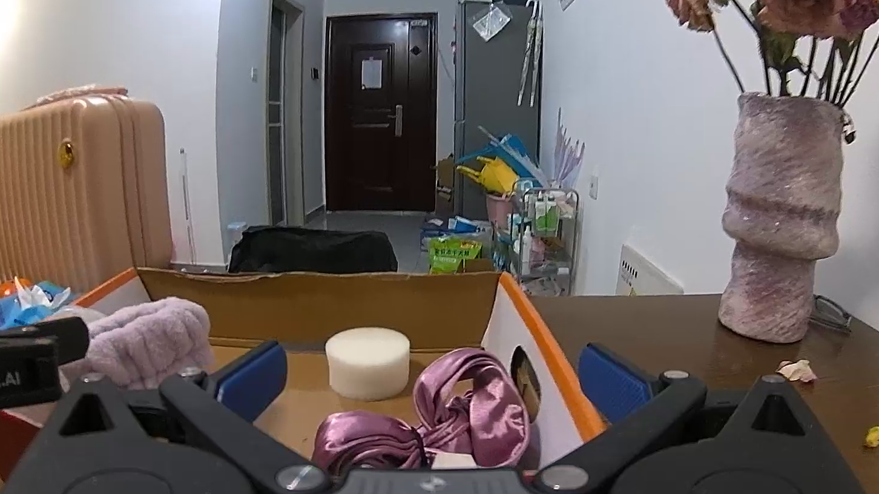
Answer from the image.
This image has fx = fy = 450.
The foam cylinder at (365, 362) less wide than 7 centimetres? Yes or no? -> Yes.
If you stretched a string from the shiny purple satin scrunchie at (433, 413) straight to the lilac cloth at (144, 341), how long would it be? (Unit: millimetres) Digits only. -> 154
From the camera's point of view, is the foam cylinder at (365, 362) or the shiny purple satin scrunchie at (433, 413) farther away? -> foam cylinder
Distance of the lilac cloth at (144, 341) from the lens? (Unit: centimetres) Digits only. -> 19.5
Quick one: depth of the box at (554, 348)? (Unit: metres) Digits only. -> 0.227
